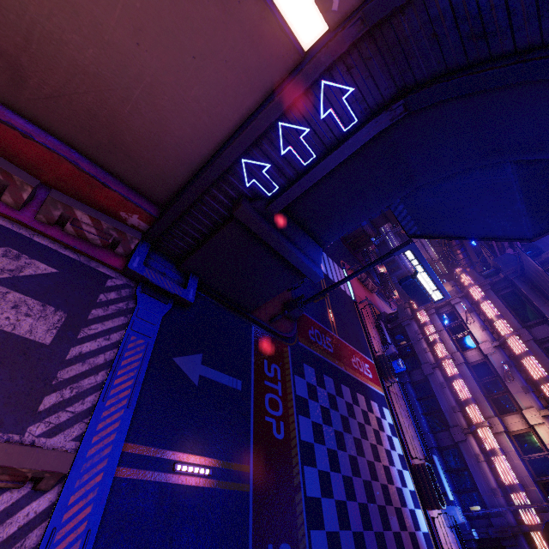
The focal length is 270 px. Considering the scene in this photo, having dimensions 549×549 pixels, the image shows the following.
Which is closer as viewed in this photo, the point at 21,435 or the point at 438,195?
the point at 21,435

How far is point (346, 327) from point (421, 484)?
10.5 m

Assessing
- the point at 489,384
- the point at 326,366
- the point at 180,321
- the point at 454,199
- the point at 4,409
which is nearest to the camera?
the point at 4,409

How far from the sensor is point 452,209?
1117cm

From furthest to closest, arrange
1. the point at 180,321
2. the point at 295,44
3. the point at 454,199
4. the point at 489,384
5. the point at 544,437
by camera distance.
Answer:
1. the point at 489,384
2. the point at 544,437
3. the point at 454,199
4. the point at 180,321
5. the point at 295,44

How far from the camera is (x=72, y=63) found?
661 cm

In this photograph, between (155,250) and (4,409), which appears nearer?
(4,409)

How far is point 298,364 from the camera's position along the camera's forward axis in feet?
45.6

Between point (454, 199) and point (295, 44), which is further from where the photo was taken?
point (454, 199)

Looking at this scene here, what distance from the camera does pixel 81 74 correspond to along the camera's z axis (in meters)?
6.78

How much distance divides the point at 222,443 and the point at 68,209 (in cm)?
813

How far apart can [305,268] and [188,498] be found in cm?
761

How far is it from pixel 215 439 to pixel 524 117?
37.7 feet

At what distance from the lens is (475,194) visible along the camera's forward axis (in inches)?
391

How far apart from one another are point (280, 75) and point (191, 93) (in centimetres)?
238

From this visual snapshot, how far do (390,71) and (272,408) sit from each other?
1141 centimetres

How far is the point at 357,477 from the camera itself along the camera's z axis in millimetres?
12805

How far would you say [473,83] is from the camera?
5.66 m

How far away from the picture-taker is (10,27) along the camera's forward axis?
236 inches

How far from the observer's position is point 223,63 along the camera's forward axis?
271 inches

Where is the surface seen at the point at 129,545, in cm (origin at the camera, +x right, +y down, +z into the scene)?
(-298, 558, 566)

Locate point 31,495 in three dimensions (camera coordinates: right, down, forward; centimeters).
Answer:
(-443, 402, 500)

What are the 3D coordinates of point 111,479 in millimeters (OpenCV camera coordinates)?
(-3505, 4429, 5918)
